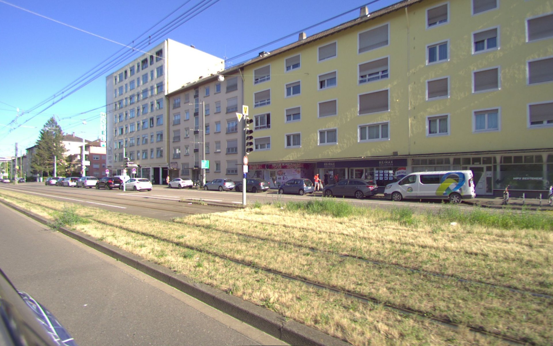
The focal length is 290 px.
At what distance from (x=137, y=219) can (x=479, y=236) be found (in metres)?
10.1

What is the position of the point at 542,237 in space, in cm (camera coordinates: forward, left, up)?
(628, -590, -138)

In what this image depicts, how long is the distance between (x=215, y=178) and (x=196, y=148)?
6637 millimetres

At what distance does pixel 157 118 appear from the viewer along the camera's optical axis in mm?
52111

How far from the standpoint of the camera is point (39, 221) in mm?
9531

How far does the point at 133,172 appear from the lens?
53.6 metres

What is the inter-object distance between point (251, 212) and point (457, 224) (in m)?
6.94

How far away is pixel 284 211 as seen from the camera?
429 inches

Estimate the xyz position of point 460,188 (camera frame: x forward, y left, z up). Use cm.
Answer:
(1762, -1156, -99)

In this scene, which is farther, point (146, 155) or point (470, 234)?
point (146, 155)

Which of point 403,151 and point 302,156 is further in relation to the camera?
point 302,156

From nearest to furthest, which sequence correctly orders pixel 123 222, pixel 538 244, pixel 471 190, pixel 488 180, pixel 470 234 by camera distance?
pixel 538 244
pixel 470 234
pixel 123 222
pixel 471 190
pixel 488 180

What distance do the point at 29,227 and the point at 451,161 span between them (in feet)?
82.0

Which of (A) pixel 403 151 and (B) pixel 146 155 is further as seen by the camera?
(B) pixel 146 155

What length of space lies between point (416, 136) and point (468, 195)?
7.36m

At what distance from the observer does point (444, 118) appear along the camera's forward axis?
22.3 m

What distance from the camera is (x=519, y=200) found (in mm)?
18493

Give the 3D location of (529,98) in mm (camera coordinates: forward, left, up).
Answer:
(18914, -16953, 4702)

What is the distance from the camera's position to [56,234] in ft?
25.5

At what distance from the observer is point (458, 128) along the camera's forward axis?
2154 centimetres

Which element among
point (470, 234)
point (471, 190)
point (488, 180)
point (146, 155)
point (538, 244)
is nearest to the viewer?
point (538, 244)

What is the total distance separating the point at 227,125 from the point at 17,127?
21.8 metres

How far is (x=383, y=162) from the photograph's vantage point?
25055 millimetres
